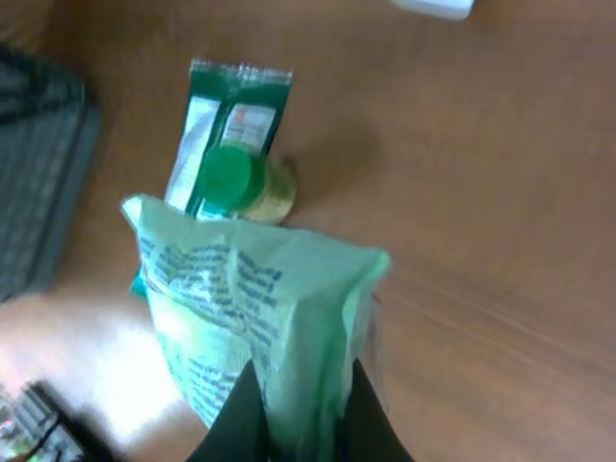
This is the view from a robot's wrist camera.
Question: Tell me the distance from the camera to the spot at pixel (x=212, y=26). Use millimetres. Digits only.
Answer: 557

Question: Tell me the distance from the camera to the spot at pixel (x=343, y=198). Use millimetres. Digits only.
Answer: 416

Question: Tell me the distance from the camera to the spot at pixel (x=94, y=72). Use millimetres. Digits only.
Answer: 687

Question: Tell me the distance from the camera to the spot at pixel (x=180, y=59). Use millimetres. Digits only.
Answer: 579

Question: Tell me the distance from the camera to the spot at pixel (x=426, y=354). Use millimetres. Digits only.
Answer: 353

